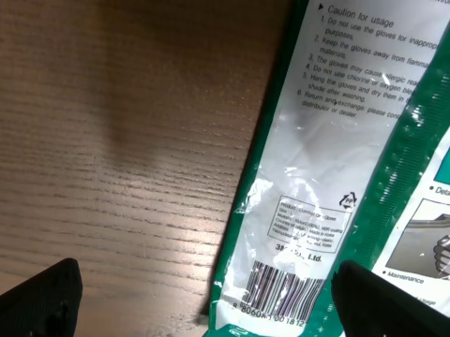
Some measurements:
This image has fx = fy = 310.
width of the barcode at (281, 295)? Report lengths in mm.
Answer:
34
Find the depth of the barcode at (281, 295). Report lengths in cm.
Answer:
15.2
